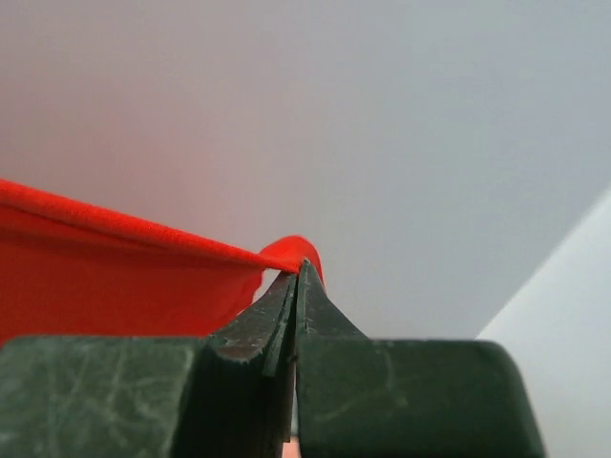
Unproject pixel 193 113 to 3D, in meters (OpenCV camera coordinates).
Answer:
(-0.099, -0.094, 0.309)

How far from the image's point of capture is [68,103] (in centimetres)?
30.0

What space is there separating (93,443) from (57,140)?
360 millimetres

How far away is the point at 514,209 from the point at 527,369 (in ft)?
0.578

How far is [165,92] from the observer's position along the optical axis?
29.8 cm

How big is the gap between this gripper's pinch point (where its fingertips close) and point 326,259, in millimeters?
254

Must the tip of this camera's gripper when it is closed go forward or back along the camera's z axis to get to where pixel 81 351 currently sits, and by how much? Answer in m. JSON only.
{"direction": "back", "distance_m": 0.116}

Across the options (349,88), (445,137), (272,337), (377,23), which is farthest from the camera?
(445,137)

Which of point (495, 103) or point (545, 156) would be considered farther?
point (545, 156)

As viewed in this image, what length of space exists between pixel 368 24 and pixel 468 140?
0.131 metres

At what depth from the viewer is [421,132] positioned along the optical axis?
1.059 feet

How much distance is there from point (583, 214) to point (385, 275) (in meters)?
0.205

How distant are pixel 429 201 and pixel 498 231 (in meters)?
0.086

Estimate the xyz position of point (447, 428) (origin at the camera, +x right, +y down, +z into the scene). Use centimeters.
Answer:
(1.1, 1.6, 2.9)

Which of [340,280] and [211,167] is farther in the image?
[340,280]

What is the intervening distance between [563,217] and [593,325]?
0.346ft

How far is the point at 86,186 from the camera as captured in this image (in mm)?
341

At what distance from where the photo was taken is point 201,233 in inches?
14.82

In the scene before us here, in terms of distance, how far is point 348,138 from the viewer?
0.325 m

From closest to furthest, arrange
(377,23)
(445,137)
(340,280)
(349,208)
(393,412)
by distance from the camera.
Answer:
(393,412), (377,23), (445,137), (349,208), (340,280)

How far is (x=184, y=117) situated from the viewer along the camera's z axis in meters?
0.310

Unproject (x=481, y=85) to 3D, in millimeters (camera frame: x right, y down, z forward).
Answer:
(137, -115, 301)

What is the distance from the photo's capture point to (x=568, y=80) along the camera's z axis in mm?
299

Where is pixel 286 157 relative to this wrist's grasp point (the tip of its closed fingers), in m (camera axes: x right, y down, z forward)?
(-0.018, -0.080, 0.184)

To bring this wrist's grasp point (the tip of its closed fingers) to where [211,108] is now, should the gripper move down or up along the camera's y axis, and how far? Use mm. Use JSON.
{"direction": "up", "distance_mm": 116}

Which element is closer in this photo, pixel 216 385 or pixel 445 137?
pixel 216 385

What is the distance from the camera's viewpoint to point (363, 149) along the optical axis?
1.087ft
